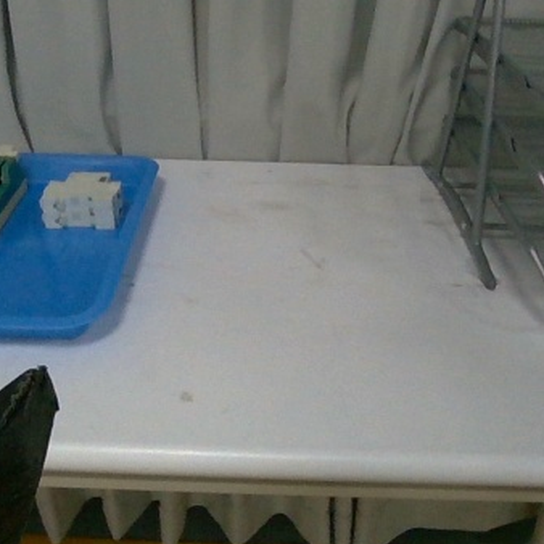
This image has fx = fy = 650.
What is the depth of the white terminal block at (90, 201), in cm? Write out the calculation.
Actual span ~ 8.1 cm
Edge pixels: (41, 201), (121, 201)
Apparent span = 121 - 41 = 80 px
Depth = focal length * actual span / apparent span = 650 * 8.1 / 80 = 65.8 cm
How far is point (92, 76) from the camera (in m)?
0.72
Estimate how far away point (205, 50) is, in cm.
72.3
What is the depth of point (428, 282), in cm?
58.9
